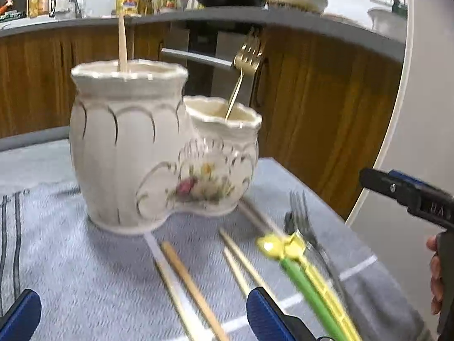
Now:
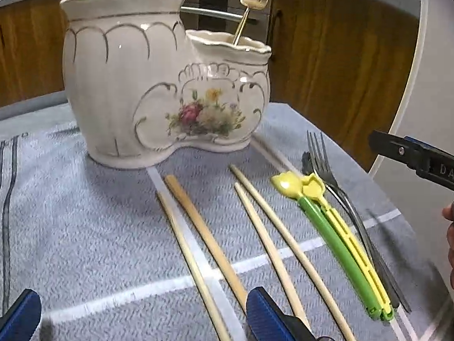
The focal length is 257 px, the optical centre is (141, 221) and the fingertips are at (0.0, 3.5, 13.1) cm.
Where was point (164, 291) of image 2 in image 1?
out of view
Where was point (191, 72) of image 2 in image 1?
[189, 149]
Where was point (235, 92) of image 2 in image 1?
[228, 165]
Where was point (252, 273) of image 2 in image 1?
[239, 331]
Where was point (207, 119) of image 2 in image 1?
[200, 191]
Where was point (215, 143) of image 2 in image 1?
[206, 209]
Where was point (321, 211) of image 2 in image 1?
[301, 269]
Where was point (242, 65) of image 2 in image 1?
[235, 140]
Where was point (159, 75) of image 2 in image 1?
[162, 156]
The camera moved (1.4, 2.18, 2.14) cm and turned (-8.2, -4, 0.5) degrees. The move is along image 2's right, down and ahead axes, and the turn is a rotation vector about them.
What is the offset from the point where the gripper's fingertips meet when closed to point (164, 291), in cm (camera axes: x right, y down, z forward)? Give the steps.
Match in image 1: out of view, so can't triangulate
Estimated depth ≈ 13.3 cm
Right of the camera = (x − centre x) × depth / focal length = (164 − 141) × 13.3 / 257 = 1.2 cm
Down from the camera = (y − centre y) × depth / focal length = (291 − 221) × 13.3 / 257 = 3.6 cm
From the fingertips = (right, down, depth) − fingertips = (1.2, 3.6, 13.3) − (0.0, 3.5, 13.1) = (1.2, 0.1, 0.2) cm
If I closed now, would that point be between the fingertips? yes
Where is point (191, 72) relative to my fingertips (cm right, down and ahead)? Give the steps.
Match in image 1: (189, 149)
Lens distortion: too large to triangulate
Estimated depth ≈ 15.2 cm
Right of the camera ≈ 3.4 cm
Down from the camera ≈ -10.2 cm
From the fingertips = (right, down, depth) − fingertips = (3.4, -10.2, 15.2) − (0.0, 3.5, 13.1) = (3.4, -13.7, 2.1) cm
If I closed now, would that point be between the fingertips? no
